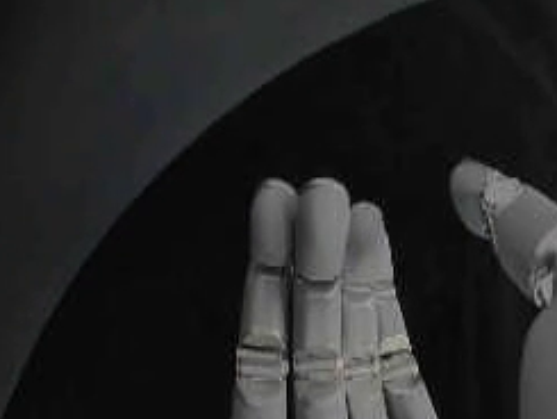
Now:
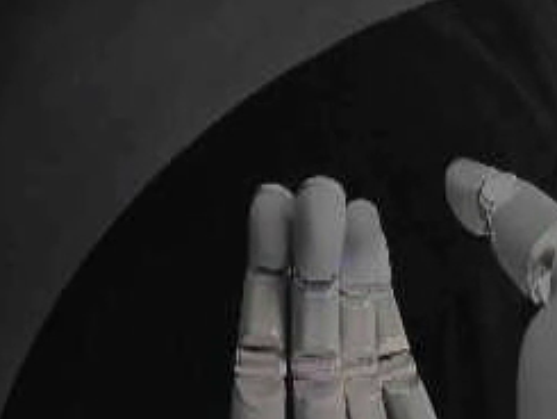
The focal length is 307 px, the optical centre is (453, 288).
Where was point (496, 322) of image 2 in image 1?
[514, 304]
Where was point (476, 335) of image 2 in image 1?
[494, 315]
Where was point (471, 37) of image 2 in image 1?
[495, 26]
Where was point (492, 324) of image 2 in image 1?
[510, 305]
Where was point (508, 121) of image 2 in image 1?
[529, 110]
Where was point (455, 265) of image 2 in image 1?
[476, 246]
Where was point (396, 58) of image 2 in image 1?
[422, 43]
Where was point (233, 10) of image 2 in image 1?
out of view
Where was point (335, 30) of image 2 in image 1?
[374, 9]
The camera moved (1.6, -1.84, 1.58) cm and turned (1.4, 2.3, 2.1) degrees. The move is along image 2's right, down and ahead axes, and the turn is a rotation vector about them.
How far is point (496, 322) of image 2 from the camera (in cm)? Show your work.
Match in image 1: (514, 304)
Lens distortion: too large to triangulate
Depth by eye ≈ 65.0 cm
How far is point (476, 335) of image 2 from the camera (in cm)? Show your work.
Match in image 1: (494, 315)
Lens distortion: too large to triangulate
Depth by eye ≈ 61.9 cm
